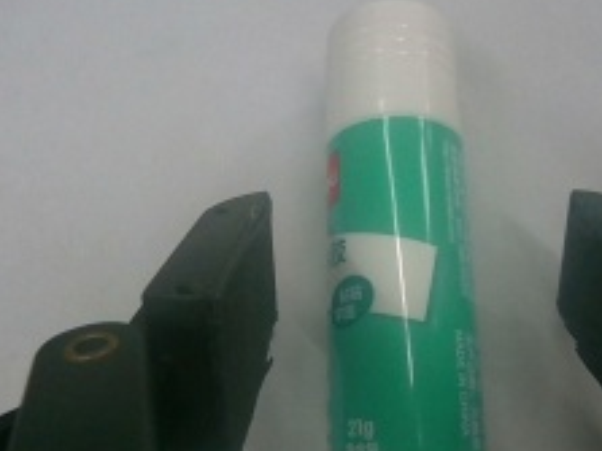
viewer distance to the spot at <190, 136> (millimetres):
136
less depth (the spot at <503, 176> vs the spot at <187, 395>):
spot at <187, 395>
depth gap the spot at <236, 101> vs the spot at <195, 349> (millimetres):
67
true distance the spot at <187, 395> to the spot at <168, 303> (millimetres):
12
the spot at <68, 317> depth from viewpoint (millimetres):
126
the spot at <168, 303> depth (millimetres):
70
